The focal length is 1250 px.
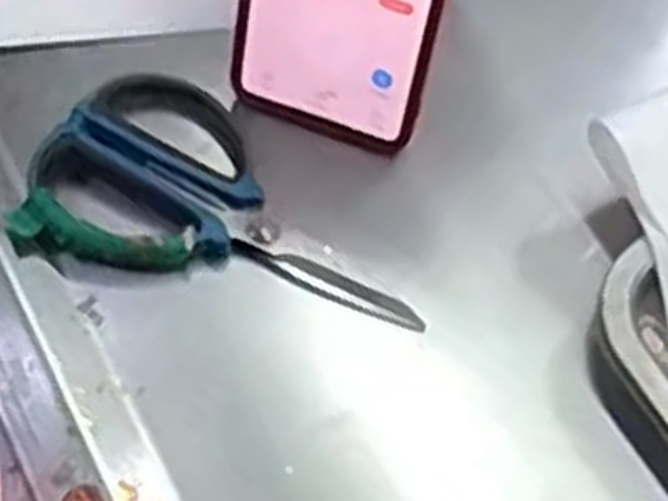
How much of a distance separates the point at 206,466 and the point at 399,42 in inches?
7.03

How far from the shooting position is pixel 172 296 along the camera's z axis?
486mm

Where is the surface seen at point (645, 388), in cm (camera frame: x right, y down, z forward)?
(11.2, 4.9, 45.4)

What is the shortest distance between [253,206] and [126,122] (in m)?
0.07

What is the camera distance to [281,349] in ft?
1.56

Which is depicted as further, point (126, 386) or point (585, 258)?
point (585, 258)

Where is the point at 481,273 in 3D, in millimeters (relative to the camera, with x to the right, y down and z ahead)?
(59, 9, 507)

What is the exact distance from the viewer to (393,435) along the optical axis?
0.46m

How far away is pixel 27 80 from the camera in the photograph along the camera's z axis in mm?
539

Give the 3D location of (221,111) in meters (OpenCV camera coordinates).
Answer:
(-0.048, -0.059, 0.530)

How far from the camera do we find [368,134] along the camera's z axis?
521 mm

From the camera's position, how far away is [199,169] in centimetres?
50.8

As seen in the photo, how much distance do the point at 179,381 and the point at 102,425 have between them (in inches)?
1.27

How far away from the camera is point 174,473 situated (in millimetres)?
446

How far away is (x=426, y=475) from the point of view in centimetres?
45.6

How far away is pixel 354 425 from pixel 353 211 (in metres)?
0.09

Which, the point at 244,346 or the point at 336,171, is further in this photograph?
the point at 336,171

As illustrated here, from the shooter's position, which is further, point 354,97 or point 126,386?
point 354,97

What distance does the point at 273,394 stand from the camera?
18.30 inches

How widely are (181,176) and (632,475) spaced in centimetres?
20.8

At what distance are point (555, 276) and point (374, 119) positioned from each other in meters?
0.10
